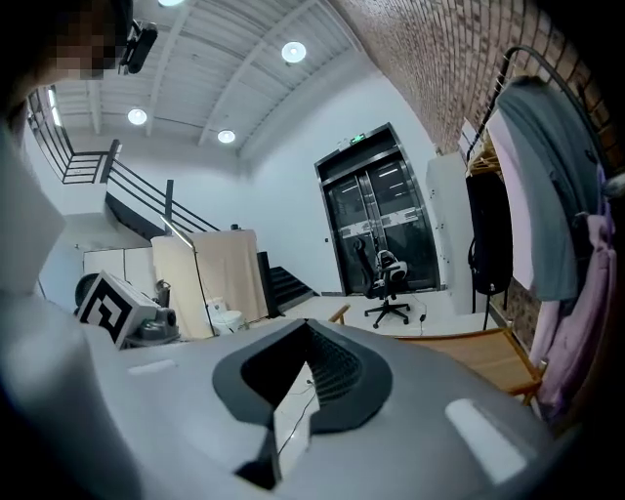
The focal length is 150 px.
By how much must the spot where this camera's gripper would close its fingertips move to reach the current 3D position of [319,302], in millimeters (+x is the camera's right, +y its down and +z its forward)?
(245, 1164, 3033)

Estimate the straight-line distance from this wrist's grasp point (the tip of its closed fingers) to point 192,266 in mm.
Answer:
2748

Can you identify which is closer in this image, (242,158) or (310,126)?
(310,126)

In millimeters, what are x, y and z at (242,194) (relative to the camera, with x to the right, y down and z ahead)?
(-2278, -1800, 4684)

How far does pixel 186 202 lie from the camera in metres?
3.294

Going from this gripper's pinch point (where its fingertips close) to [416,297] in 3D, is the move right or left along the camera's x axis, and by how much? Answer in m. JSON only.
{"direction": "right", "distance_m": 1.826}

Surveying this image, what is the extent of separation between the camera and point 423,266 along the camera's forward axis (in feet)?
7.524

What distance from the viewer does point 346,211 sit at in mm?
3195

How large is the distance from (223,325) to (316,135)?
14.312 feet

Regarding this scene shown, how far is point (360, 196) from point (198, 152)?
5.227 m

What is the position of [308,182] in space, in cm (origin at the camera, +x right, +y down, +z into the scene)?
(-2.2, -161.0, 348.1)

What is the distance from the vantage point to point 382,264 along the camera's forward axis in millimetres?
1970

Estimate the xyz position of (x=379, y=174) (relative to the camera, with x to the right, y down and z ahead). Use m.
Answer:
(1.427, -1.479, 2.658)

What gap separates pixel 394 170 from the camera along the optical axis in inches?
97.10

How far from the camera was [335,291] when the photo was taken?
10.896ft

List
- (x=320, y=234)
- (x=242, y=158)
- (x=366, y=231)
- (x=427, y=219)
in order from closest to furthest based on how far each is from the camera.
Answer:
(x=427, y=219) → (x=366, y=231) → (x=320, y=234) → (x=242, y=158)

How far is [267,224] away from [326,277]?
8.063ft

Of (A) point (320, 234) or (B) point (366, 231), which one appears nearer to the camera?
(B) point (366, 231)

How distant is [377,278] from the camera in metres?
1.945

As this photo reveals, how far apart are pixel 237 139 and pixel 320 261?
208.75 inches

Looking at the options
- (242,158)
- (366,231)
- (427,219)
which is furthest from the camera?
(242,158)

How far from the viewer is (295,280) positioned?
3.896 meters

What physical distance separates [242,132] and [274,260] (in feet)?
15.372

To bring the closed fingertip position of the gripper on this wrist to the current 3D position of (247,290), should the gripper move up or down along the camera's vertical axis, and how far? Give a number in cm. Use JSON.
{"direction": "down", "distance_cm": 75.5}

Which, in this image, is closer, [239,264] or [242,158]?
[239,264]

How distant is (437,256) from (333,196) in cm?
246.8

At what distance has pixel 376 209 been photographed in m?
2.789
